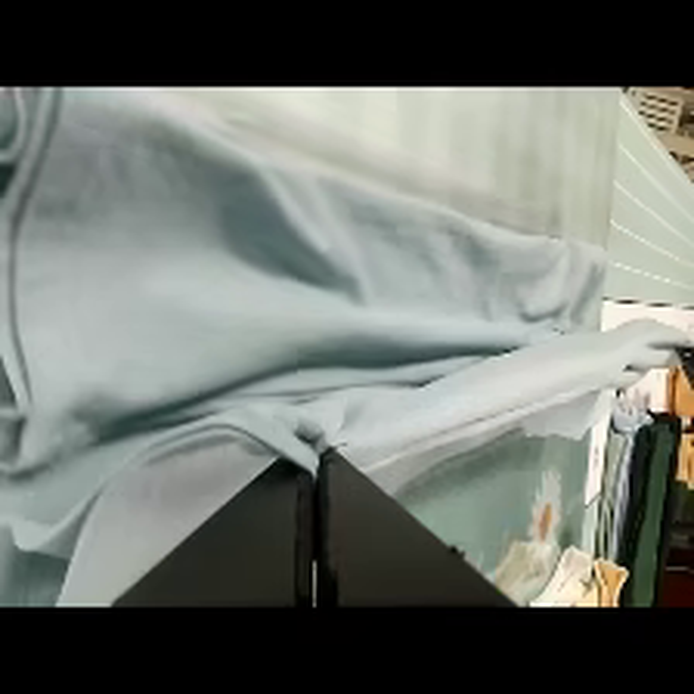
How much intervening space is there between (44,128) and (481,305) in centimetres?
39.1

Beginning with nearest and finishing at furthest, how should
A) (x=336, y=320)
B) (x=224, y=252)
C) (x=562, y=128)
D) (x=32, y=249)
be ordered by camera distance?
(x=32, y=249)
(x=224, y=252)
(x=336, y=320)
(x=562, y=128)

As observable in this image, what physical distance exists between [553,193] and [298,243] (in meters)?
0.423

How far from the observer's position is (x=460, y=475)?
579 mm

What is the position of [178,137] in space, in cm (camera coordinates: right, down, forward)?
(-5.5, -8.4, 28.3)

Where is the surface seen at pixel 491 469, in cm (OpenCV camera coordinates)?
(14.3, 9.4, 63.2)

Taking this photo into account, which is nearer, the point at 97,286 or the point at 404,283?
the point at 97,286

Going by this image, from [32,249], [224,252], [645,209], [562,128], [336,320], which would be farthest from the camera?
[645,209]

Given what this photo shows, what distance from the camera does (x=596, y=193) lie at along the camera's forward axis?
2.724ft

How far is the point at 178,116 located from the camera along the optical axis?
0.931 ft

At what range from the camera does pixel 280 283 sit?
1.161ft

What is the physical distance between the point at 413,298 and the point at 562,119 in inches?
13.40

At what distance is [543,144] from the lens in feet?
2.167

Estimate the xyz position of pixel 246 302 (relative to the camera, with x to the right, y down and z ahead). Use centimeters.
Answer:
(-3.4, -2.5, 33.2)

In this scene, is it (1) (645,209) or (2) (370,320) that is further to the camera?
(1) (645,209)

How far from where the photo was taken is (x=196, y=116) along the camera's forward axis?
0.972 ft

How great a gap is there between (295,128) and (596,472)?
77.3 cm

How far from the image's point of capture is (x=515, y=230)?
62.0 centimetres

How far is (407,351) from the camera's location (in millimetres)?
459

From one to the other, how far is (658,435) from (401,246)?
0.822 m

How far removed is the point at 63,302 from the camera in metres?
0.255

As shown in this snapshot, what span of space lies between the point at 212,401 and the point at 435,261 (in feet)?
0.750

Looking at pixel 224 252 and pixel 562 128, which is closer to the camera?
pixel 224 252
